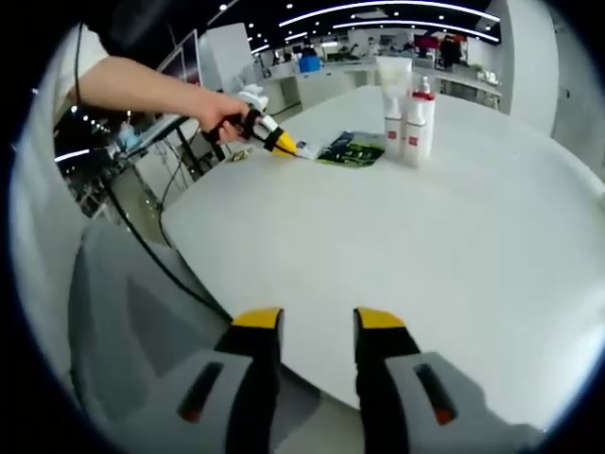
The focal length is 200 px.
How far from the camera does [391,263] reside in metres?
0.198

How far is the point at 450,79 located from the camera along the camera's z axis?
4.604 feet

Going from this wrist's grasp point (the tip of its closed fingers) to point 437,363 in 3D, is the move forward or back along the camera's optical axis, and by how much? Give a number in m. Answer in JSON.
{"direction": "back", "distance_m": 0.079}

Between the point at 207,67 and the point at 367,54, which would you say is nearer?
the point at 207,67

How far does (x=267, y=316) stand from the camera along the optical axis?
0.093 metres

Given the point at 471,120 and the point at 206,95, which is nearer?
the point at 206,95

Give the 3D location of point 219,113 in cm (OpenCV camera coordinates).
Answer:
(-17.4, -19.6, 28.9)

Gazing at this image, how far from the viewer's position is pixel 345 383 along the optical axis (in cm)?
12.6

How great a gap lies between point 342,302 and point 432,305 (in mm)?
90

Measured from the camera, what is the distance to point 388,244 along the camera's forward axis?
215 mm

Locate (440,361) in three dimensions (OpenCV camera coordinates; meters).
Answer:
(0.046, 0.053, 0.049)

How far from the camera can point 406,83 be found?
23.9cm

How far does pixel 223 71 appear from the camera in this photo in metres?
3.087

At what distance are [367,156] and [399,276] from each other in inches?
9.35

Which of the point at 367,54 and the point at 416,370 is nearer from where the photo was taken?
the point at 416,370

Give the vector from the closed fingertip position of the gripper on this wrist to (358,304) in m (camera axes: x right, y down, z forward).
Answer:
(0.030, 0.024, 0.049)

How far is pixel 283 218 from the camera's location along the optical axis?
27.7 centimetres

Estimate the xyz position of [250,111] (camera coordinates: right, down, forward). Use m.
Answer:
(-0.122, -0.207, 0.317)

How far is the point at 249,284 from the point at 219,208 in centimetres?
17.8

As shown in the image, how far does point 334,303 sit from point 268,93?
3.965 meters

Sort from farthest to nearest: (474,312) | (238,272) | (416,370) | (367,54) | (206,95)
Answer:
(367,54) → (206,95) → (238,272) → (474,312) → (416,370)

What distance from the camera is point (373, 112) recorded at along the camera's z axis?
0.532m

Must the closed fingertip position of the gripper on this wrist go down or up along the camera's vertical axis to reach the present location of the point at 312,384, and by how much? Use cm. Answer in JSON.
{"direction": "down", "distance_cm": 8.6}

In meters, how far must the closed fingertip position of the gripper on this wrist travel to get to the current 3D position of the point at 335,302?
0.060

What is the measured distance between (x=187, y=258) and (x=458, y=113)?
0.884 m

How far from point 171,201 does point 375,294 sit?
1.989 m

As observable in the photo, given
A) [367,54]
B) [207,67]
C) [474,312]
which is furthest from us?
[367,54]
